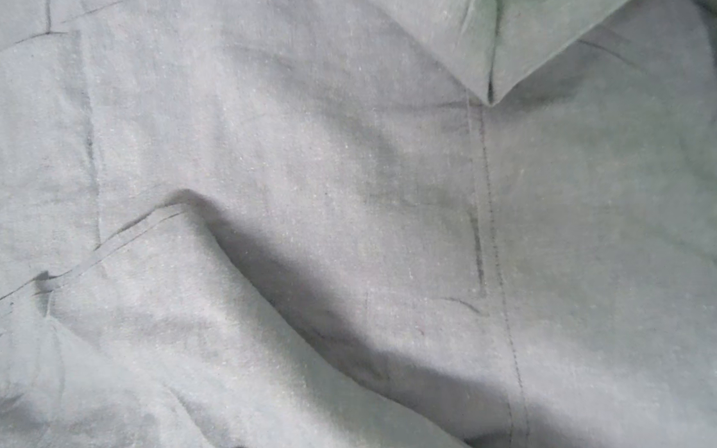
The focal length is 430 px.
Camera-to-pixel x=381, y=323 range? Give it in inches.
7 inches
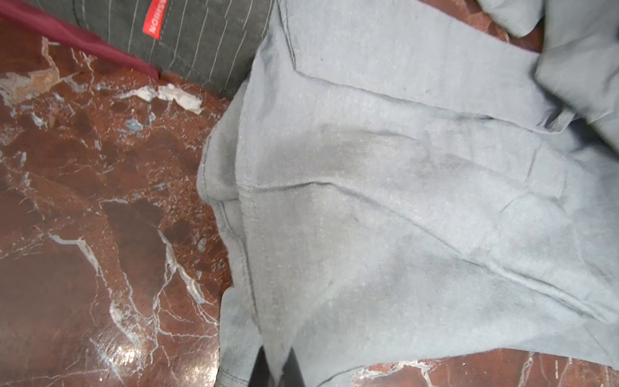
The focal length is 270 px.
Camera-to-pixel x=296, y=11 range? Give it in inches.
8 inches
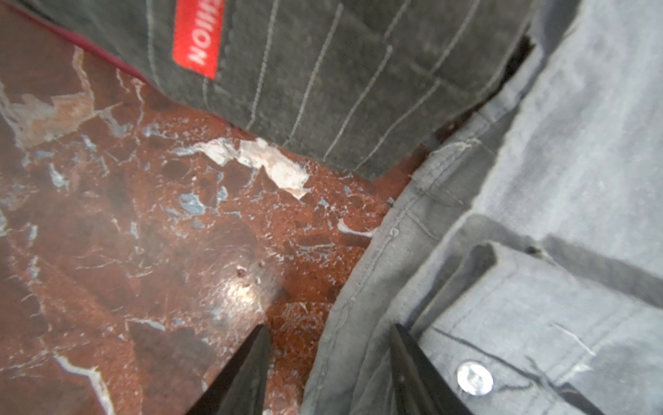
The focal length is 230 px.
Camera-to-pixel x=86, y=168 range? Give it in inches.
4 inches
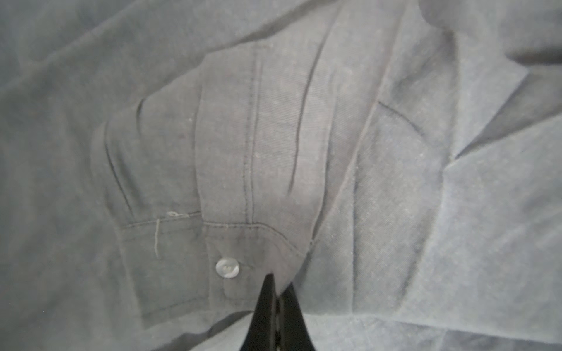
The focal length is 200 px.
Camera-to-pixel x=470, y=199 range? Give it in inches.
3 inches
